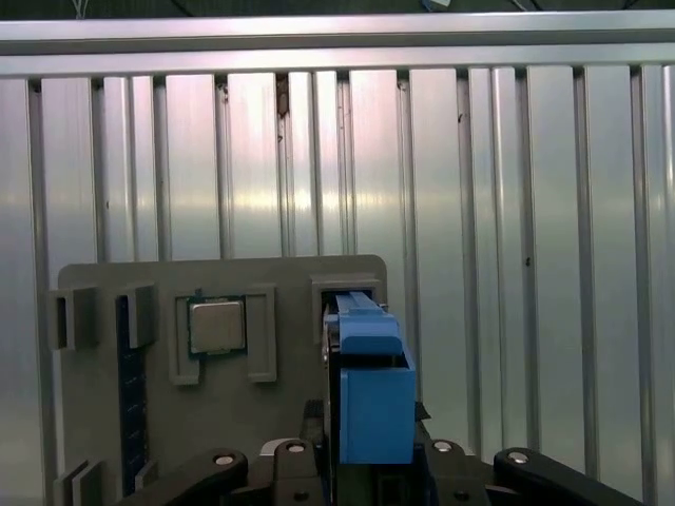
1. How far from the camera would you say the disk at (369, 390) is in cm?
11.4 cm.
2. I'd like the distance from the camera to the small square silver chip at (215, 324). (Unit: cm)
25.5 cm.
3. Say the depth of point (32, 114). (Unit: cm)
27.1 cm.
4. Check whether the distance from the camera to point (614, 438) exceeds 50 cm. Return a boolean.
False
